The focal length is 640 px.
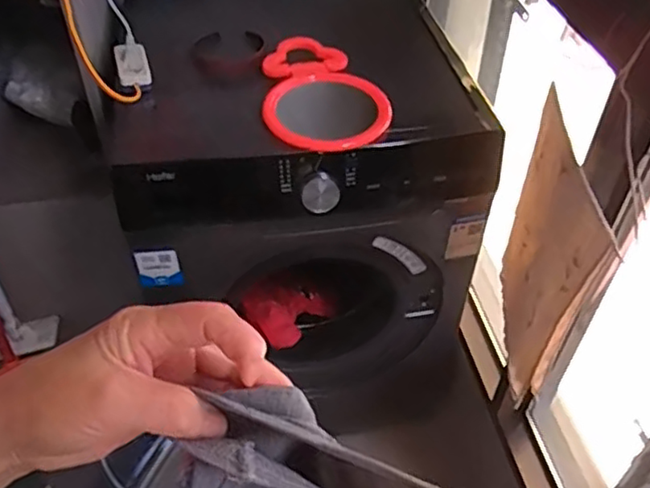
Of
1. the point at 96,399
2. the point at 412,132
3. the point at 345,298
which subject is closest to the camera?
the point at 96,399

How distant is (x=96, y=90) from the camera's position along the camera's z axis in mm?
1001

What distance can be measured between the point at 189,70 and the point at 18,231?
47.3 centimetres

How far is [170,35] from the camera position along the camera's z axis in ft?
3.748

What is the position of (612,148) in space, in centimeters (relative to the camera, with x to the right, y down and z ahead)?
(35.5, -11.8, 78.5)

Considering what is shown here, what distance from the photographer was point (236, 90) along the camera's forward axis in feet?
3.468

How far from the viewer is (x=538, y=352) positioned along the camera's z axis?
0.883 metres

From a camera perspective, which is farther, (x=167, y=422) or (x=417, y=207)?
(x=417, y=207)

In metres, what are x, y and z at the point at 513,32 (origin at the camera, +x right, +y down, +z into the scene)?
(0.422, -0.473, 1.424)

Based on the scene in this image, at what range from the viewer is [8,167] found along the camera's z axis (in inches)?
48.10

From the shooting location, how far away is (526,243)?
97.7cm

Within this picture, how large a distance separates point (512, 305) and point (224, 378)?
2.570 feet

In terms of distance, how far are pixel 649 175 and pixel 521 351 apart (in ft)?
0.990

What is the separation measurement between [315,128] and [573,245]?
0.437 metres

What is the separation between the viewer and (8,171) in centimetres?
121.8

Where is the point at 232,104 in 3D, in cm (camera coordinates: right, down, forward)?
(-15.3, -23.0, 104.9)

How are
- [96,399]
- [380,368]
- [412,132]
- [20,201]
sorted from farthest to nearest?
1. [380,368]
2. [20,201]
3. [412,132]
4. [96,399]

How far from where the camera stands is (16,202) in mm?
1212

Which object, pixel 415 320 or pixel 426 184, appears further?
pixel 415 320

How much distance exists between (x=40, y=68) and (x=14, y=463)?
1.130 meters

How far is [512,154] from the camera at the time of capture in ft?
5.076

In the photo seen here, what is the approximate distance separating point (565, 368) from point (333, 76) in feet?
2.198
